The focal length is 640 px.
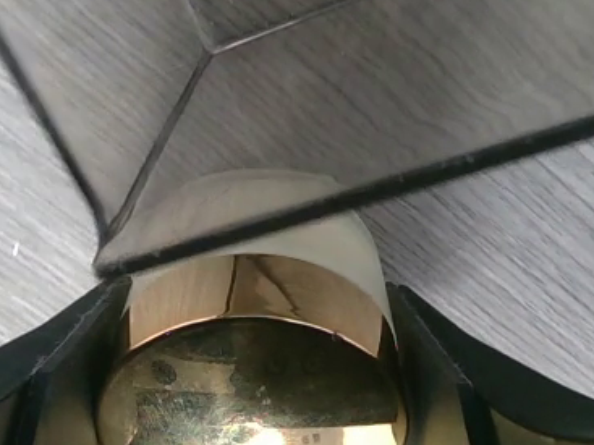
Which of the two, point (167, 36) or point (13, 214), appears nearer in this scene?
point (167, 36)

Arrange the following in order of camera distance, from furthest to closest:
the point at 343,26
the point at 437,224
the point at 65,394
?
the point at 437,224 → the point at 343,26 → the point at 65,394

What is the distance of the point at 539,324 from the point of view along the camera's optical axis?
15.8cm

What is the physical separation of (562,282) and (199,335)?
0.308 ft

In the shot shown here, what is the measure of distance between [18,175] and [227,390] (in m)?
0.079

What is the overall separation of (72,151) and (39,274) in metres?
0.038

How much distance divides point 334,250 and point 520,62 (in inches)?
2.05

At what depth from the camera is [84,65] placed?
0.131 m

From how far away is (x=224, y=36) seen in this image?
12.7 centimetres

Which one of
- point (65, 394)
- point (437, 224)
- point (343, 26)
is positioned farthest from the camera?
point (437, 224)

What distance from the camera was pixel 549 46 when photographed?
124mm

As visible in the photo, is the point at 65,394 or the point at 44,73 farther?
the point at 44,73

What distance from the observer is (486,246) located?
14.8 centimetres

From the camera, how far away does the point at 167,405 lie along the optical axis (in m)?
0.104

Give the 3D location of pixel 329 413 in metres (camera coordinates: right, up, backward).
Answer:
(0.005, -0.031, -0.105)

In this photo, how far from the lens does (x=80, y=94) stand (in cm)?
13.5

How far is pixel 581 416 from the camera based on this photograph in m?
0.072

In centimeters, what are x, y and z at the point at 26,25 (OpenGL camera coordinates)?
(-5.6, 4.1, -12.8)

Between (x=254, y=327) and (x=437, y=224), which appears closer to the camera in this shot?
(x=254, y=327)

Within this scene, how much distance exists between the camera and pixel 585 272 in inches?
5.89

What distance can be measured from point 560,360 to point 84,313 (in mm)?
118

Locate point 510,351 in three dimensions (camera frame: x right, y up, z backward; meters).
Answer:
(0.054, -0.033, -0.163)
